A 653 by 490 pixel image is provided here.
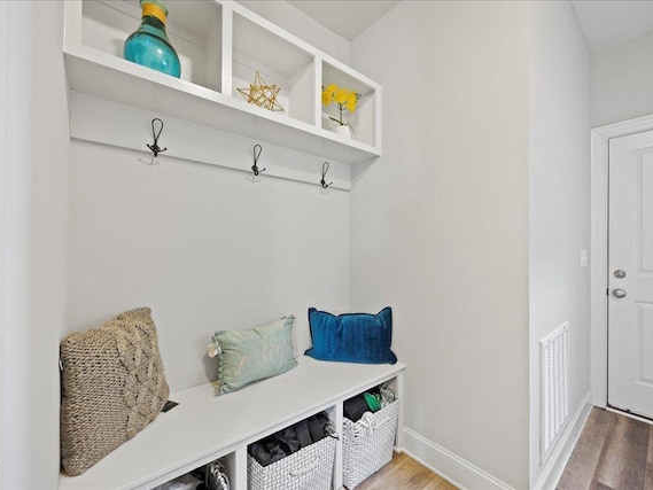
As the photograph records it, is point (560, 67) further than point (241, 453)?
Yes

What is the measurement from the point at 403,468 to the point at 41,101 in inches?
79.1

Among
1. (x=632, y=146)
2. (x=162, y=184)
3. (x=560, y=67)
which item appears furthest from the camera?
(x=632, y=146)

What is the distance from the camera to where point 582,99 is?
80.8 inches

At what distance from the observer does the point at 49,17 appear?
75 centimetres

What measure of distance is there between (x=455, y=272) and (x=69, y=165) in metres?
1.67

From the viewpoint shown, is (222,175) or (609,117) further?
(609,117)

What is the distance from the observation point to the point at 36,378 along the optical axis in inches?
24.7

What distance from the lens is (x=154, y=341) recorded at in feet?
3.96

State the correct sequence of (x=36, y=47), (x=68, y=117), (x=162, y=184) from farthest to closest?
1. (x=162, y=184)
2. (x=68, y=117)
3. (x=36, y=47)

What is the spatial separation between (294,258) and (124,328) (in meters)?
0.91

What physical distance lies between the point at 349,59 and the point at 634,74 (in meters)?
1.92

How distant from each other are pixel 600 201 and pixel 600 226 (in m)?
0.18

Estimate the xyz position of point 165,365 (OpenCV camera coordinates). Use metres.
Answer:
(-0.71, 0.53, 1.35)

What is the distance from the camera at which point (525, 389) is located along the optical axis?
1.28 metres

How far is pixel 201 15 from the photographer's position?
133cm

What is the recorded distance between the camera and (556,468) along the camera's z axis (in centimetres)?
153

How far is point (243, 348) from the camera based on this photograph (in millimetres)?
1400

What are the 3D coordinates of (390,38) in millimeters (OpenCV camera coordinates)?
(383, -1231, 1834)

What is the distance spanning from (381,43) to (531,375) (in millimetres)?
1949

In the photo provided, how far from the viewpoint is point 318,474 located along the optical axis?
1.30m

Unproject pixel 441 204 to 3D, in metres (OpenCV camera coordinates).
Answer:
(0.58, -0.20, 1.57)

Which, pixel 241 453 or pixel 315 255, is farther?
pixel 315 255
